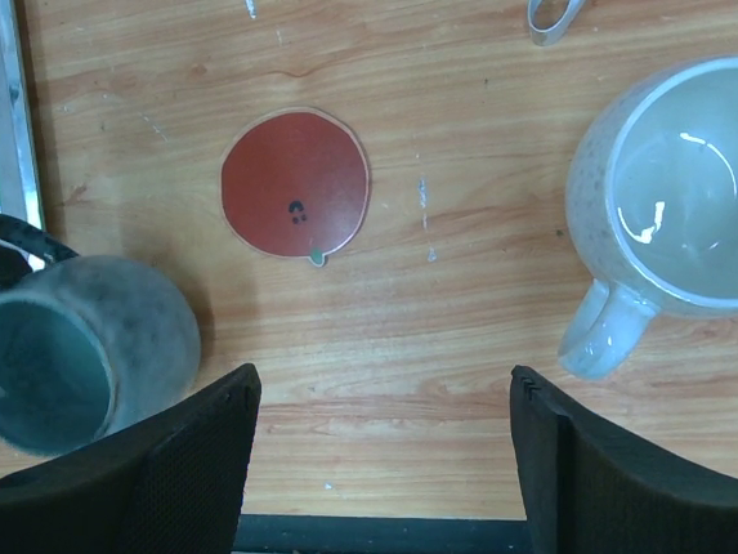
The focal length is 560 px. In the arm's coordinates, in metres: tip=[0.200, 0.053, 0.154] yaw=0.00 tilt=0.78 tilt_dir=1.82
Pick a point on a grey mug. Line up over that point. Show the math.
Grey mug: at (81, 360)
Where the gripper would land: (462, 311)
Offset right in the image ≈ -0.190 m
Offset up in the image ≈ -0.026 m
Image right, in the arm's axes = (cos(yaw), sin(yaw)) = (cos(0.00), sin(0.00)) = (1.000, 0.000)
Image up, in the arm's axes = (-sin(yaw), cos(yaw)) = (0.000, 1.000)
Move = offset right · image right + offset up · image up = -0.190 · (1.000, 0.000) + (-0.026) · (0.000, 1.000) = (-0.190, -0.026) m
Target = tip + move = (0.200, 0.053) + (-0.190, -0.026) = (0.010, 0.027) m
Length of the move = √((-0.190)² + (-0.026)²) = 0.192 m
Lined up already (within 0.02 m)? 0.192 ≥ 0.02, so no
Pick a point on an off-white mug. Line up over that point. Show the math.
Off-white mug: at (721, 192)
Where the gripper would land: (462, 311)
Offset right in the image ≈ 0.118 m
Offset up in the image ≈ 0.059 m
Image right, in the arm's axes = (cos(yaw), sin(yaw)) = (cos(0.00), sin(0.00)) = (1.000, 0.000)
Image up, in the arm's axes = (-sin(yaw), cos(yaw)) = (0.000, 1.000)
Move = offset right · image right + offset up · image up = 0.118 · (1.000, 0.000) + 0.059 · (0.000, 1.000) = (0.118, 0.059) m
Target = tip + move = (0.200, 0.053) + (0.118, 0.059) = (0.318, 0.112) m
Length of the move = √(0.118² + 0.059²) = 0.132 m
Lined up already (within 0.02 m)? 0.132 ≥ 0.02, so no
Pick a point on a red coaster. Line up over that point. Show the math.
Red coaster: at (294, 174)
Where the gripper would land: (462, 311)
Offset right in the image ≈ -0.092 m
Offset up in the image ≈ 0.072 m
Image right, in the arm's axes = (cos(yaw), sin(yaw)) = (cos(0.00), sin(0.00)) = (1.000, 0.000)
Image up, in the arm's axes = (-sin(yaw), cos(yaw)) = (0.000, 1.000)
Move = offset right · image right + offset up · image up = -0.092 · (1.000, 0.000) + 0.072 · (0.000, 1.000) = (-0.092, 0.072) m
Target = tip + move = (0.200, 0.053) + (-0.092, 0.072) = (0.108, 0.125) m
Length of the move = √((-0.092)² + 0.072²) = 0.117 m
Lined up already (within 0.02 m)? 0.117 ≥ 0.02, so no
